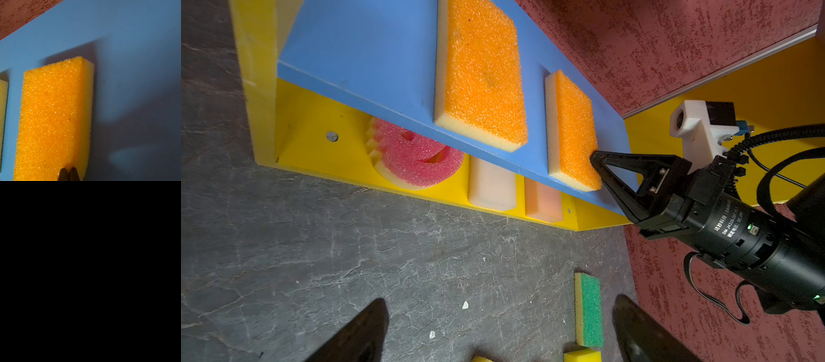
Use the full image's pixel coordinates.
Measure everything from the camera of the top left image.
**How far into the scene is the orange sponge @ 48,132, counting from the camera?**
roughly 4.0 inches

**How far is point 138,118 from where the picture was taken?**
roughly 3.9 inches

**camera to point 50,84 distance pls**
roughly 4.3 inches

**Can you tell how far point 26,126 is from the camera?**
roughly 4.5 inches

**Find the distance between point 122,127 and the camera.**
roughly 4.0 inches

**the depth at point 148,126?**
roughly 3.7 inches

